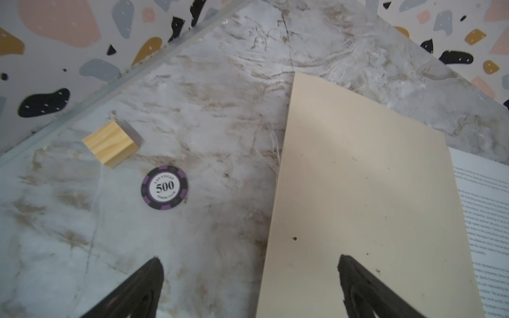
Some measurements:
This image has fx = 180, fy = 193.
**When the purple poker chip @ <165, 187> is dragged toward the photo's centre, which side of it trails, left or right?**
Left

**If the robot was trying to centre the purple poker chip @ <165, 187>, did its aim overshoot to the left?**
No

